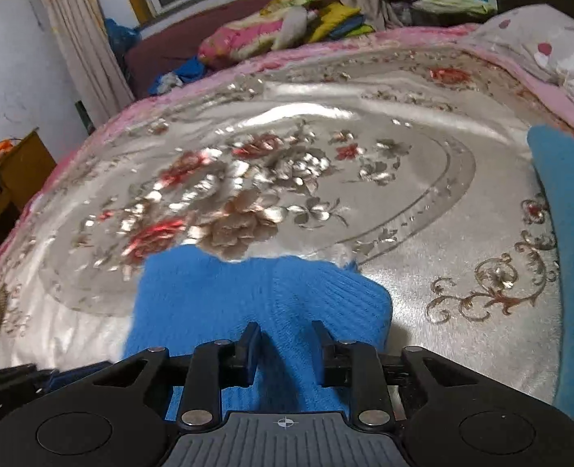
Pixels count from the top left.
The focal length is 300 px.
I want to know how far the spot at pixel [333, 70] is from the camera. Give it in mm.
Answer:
635
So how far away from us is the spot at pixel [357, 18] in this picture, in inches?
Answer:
52.6
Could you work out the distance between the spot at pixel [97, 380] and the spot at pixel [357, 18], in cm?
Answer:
182.5
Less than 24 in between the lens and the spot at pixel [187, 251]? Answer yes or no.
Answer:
Yes.
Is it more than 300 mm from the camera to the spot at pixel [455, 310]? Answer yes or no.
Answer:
No.
